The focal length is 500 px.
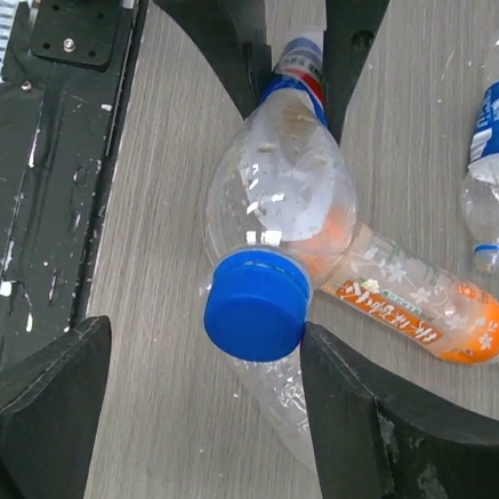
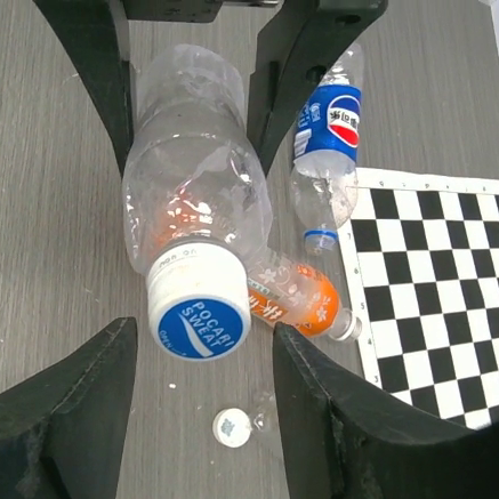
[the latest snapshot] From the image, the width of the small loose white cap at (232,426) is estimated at 33 mm.
